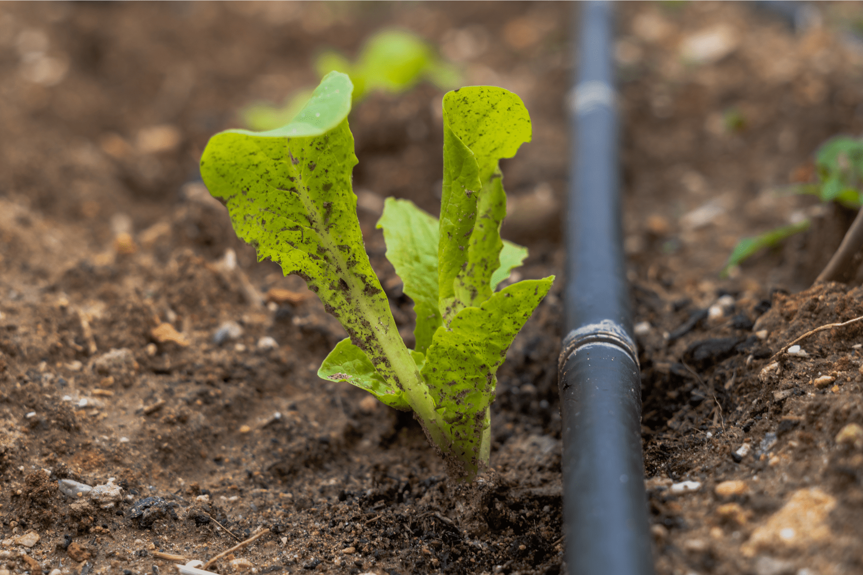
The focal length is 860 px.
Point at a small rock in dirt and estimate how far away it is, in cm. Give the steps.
Location: (794, 524)
Edges: (743, 554), (835, 500)
Span in the image = sqrt((835 - 743)**2 + (554 - 500)**2) = 107 px
True span ~ 1.8 cm
Distance = focal length * true span / span in the image = 860 * 1.8 / 107 = 14.5 cm
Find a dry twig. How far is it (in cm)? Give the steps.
Location: (234, 548)
Edges: (201, 567), (269, 529)
Span in the image = sqrt((269 - 201)**2 + (567 - 529)**2) = 78 px
True span ~ 1.6 cm
Distance = focal length * true span / span in the image = 860 * 1.6 / 78 = 17.6 cm
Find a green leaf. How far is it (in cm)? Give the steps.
Location: (310, 217)
Edges: (266, 132), (398, 388)
Span in the image = sqrt((398 - 266)**2 + (388 - 132)**2) = 288 px
True span ~ 5.6 cm
Distance = focal length * true span / span in the image = 860 * 5.6 / 288 = 16.7 cm
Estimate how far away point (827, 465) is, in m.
0.15
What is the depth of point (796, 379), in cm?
17.2
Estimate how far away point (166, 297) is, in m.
0.24
